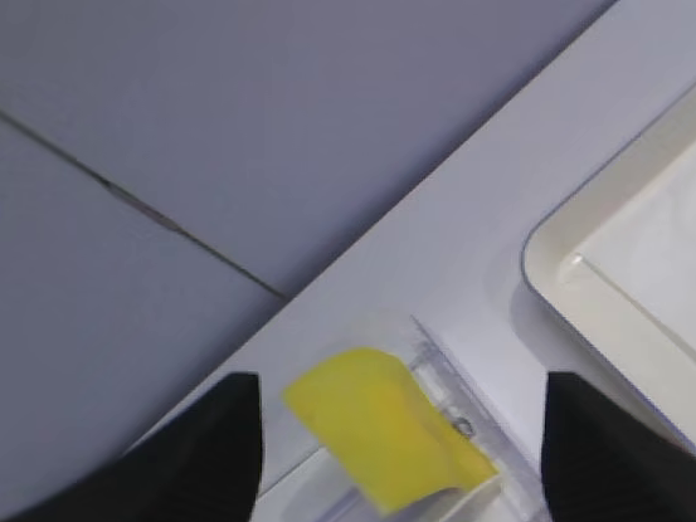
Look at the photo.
The separation between the fingertips and the brighter yellow slice measures 143 mm.
